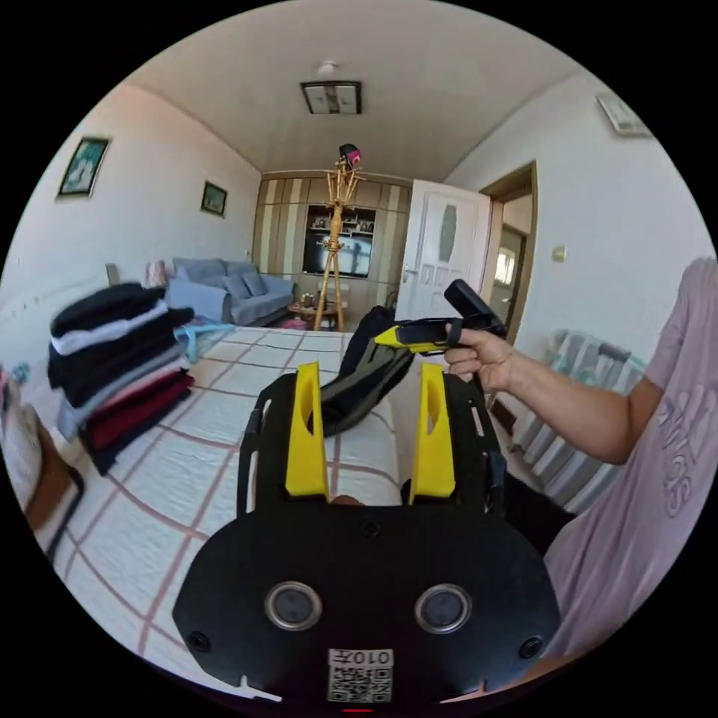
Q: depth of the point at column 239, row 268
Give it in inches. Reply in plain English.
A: From where the picture was taken, the point at column 239, row 268 is about 130.5 inches away.
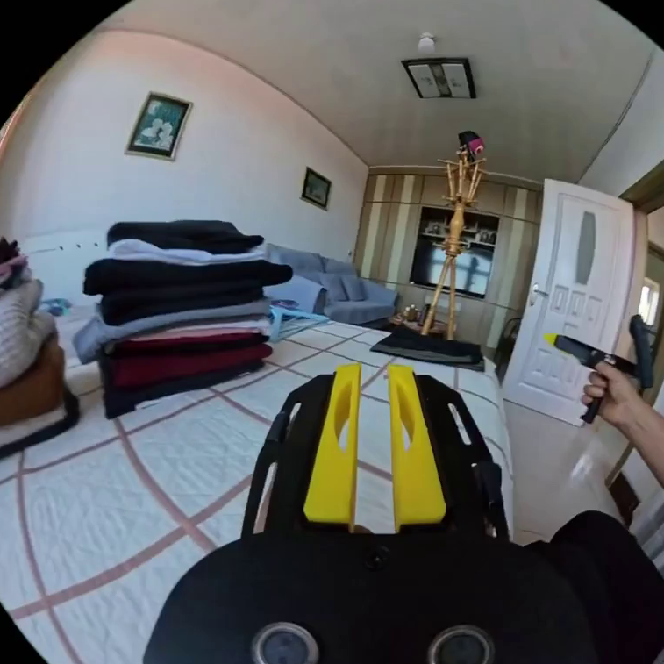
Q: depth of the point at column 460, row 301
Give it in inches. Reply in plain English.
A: From where the picture was taken, the point at column 460, row 301 is about 163.2 inches away.
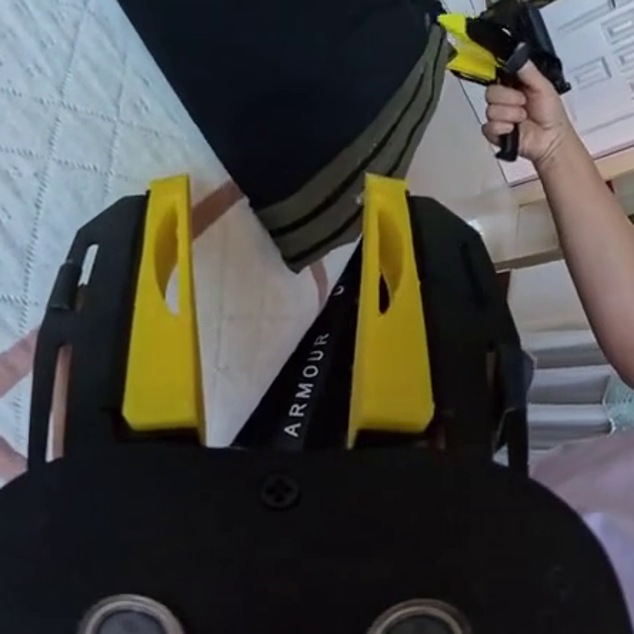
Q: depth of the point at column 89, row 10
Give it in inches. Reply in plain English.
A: From where the picture was taken, the point at column 89, row 10 is about 6.3 inches away.
